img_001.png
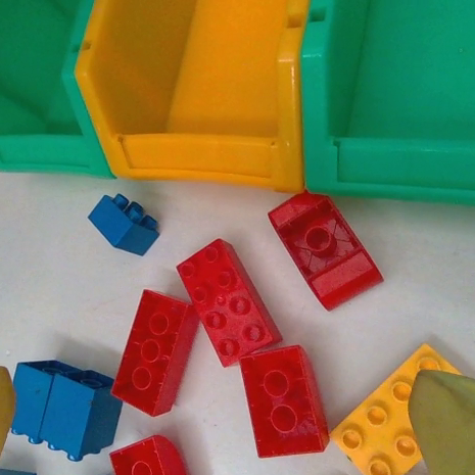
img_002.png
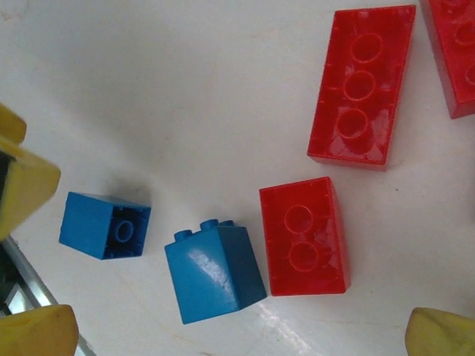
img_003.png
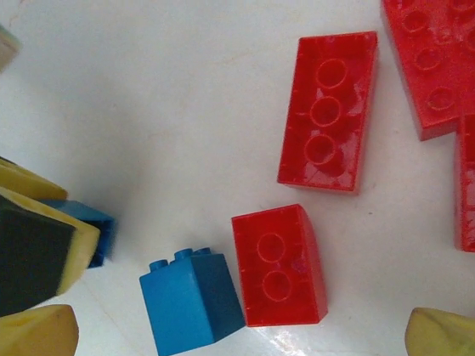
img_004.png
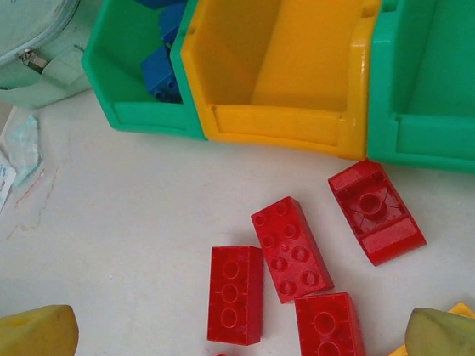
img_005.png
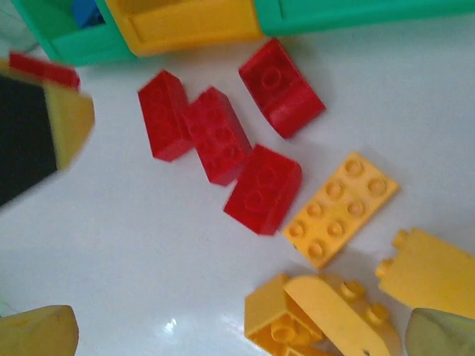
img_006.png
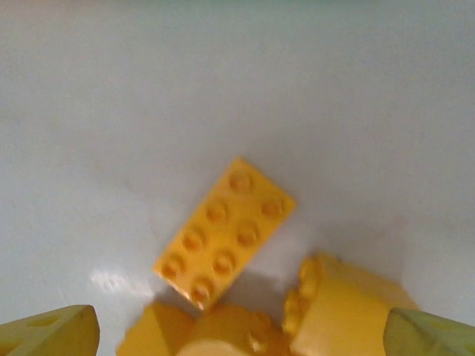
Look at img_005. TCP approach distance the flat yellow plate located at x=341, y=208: 96 mm
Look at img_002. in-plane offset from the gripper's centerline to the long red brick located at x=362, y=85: right 50 mm, up 54 mm
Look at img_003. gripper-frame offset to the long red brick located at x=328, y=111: right 36 mm, up 44 mm, forward 73 mm
